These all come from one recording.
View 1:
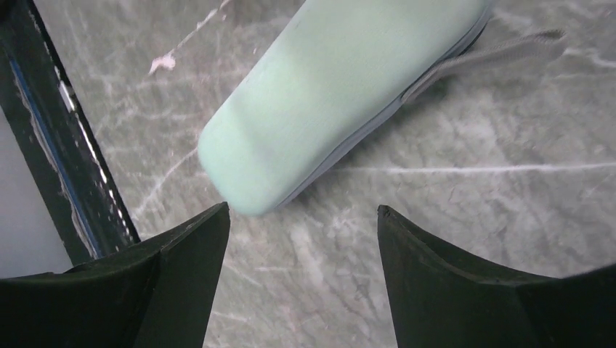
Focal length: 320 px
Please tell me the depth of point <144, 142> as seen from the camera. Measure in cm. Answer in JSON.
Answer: {"estimate_cm": 28.8}
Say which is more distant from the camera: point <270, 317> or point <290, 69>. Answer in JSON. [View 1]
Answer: {"estimate": "point <270, 317>"}
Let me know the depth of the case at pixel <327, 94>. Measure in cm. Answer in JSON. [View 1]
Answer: {"estimate_cm": 15.3}
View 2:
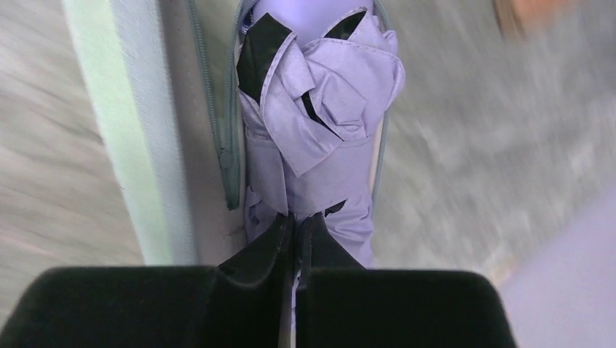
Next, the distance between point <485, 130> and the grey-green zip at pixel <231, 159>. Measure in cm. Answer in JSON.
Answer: {"estimate_cm": 18.0}
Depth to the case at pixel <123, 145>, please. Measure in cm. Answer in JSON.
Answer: {"estimate_cm": 15.3}
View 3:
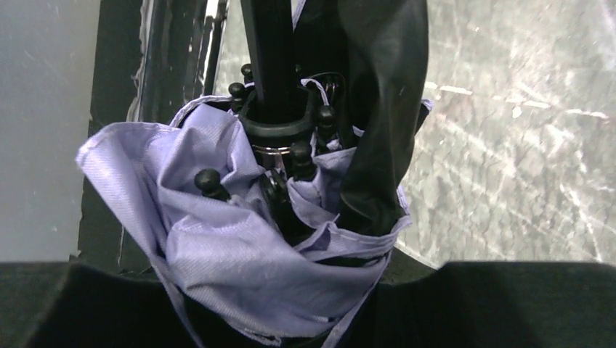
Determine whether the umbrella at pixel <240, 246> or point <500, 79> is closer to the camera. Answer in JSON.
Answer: {"estimate": "umbrella at pixel <240, 246>"}
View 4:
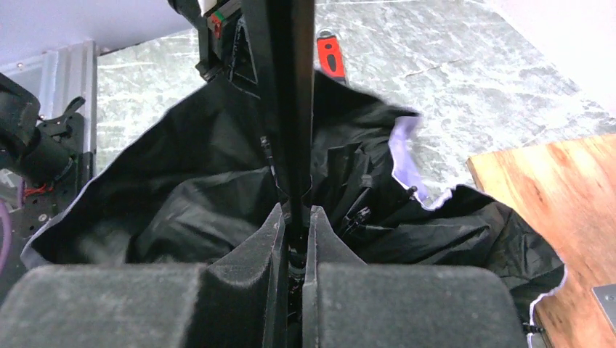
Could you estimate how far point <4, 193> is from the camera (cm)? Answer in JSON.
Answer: {"estimate_cm": 43.9}
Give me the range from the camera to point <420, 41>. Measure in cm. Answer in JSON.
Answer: {"estimate_cm": 53.2}
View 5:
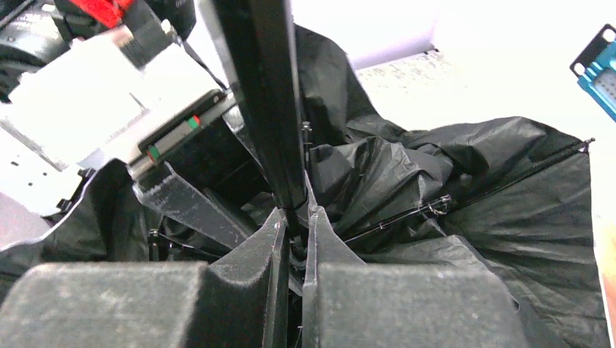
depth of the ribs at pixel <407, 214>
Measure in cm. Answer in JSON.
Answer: {"estimate_cm": 24.9}
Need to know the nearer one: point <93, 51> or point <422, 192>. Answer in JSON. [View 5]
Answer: {"estimate": "point <93, 51>"}
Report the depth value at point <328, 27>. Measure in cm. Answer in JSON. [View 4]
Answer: {"estimate_cm": 56.9}
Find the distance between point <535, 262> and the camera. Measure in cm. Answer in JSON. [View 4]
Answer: {"estimate_cm": 24.5}
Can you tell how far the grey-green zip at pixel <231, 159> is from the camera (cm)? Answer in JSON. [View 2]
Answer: {"estimate_cm": 17.0}
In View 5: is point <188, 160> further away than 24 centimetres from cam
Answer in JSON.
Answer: {"estimate": false}
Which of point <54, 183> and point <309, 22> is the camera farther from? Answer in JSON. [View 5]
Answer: {"estimate": "point <309, 22>"}
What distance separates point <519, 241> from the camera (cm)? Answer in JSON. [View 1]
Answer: {"estimate_cm": 17.6}
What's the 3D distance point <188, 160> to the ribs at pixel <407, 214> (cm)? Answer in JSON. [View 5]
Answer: {"estimate_cm": 16.9}
